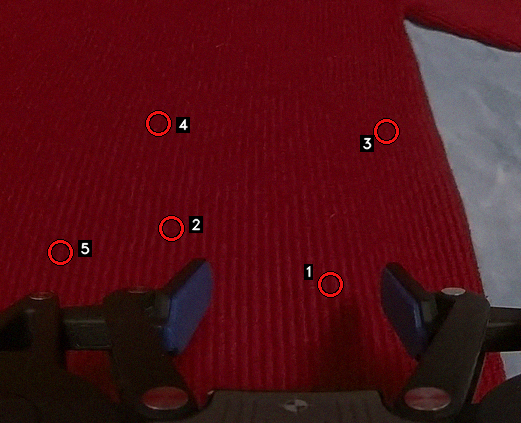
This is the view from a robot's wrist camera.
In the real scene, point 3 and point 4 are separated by 14.5 centimeters, point to point.
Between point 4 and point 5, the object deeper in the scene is point 4.
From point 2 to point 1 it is 8.5 centimeters.
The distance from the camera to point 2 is 22.6 centimeters.
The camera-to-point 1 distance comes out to 21.9 centimeters.
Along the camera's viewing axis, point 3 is 27.8 centimeters out.
